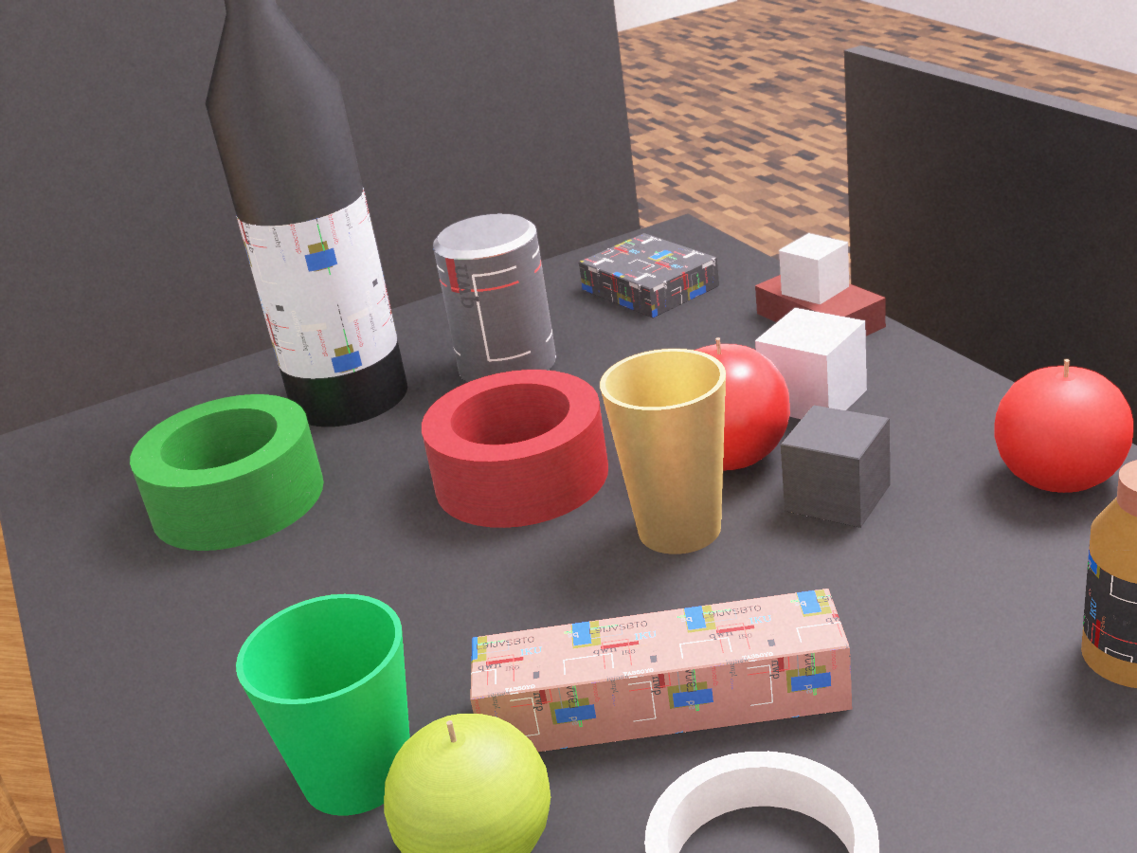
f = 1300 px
[INFO] the can at (495, 296) depth (from camera) (centimeters): 91
[INFO] more distant: the point at (340, 276) or the box at (649, 274): box at (649, 274)
[INFO] measured depth of the cube at (836, 465) (centimeters): 73
[INFO] the point at (864, 782) camera depth (centimeters): 58
